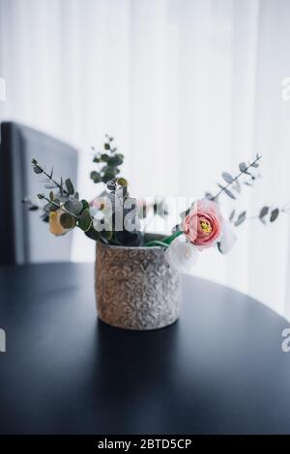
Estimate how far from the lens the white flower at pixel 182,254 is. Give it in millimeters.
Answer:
744 millimeters.
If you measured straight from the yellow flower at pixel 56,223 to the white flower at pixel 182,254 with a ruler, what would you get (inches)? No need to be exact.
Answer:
8 inches.
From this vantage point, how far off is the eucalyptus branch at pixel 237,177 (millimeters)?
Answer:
758 millimeters.
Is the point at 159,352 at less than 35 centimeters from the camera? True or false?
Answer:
False.
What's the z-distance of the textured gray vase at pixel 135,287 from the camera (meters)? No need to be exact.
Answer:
0.81 meters.
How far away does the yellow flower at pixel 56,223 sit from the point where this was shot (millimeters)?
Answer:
781 millimeters.
